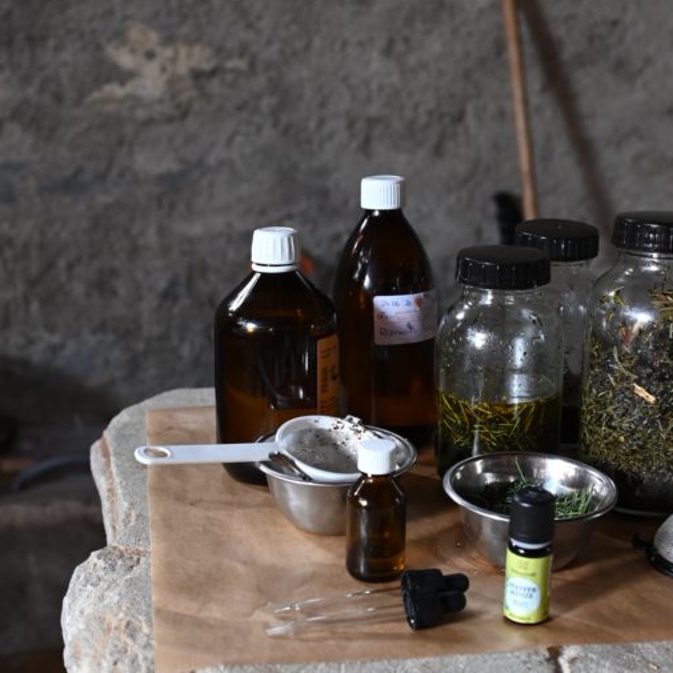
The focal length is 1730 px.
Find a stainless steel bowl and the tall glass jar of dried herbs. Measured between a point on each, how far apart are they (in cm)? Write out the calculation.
Stainless steel bowl: at (536, 472), depth: about 98.5 cm
Tall glass jar of dried herbs: at (665, 364), depth: about 97.8 cm
Difference in the image plane: about 9.5 cm
Depth difference = 98.5 - 97.8 = 0.7 cm
Distance = sqrt(difference in the image plane^2 + depth difference^2) = sqrt(9.5^2 + 0.7^2) = 9.5 cm
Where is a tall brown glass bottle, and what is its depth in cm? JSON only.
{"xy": [385, 316], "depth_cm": 106.6}
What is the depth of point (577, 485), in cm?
97.5
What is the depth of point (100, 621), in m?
0.909
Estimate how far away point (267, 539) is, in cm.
98.2
